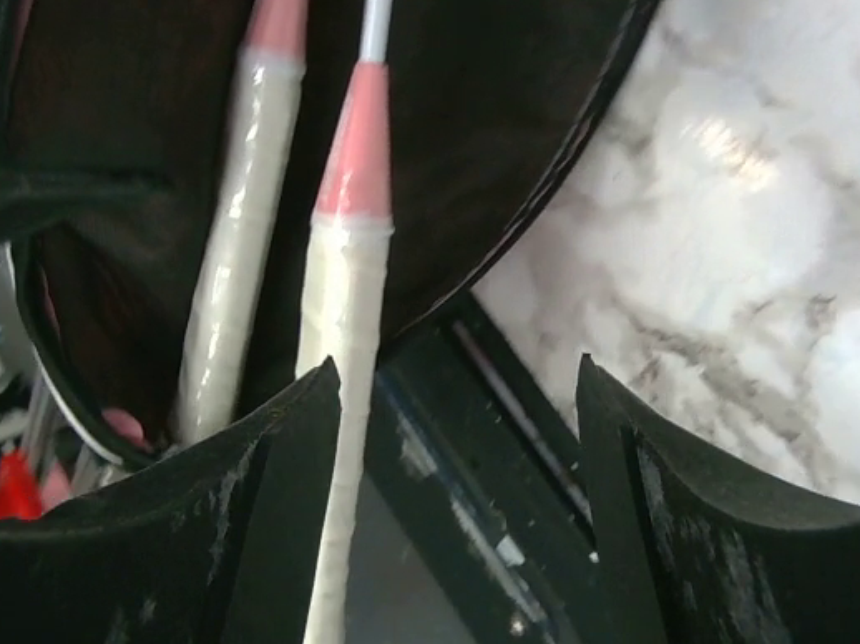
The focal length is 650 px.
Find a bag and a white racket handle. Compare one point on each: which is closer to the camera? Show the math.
Bag: pixel (108, 12), depth ≈ 16.7 cm
White racket handle: pixel (268, 80), depth ≈ 19.4 cm
Comparison: 16.7 < 19.4
Closer: bag
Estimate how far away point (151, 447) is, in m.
0.22
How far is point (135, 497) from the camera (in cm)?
7.7
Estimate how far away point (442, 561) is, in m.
0.39
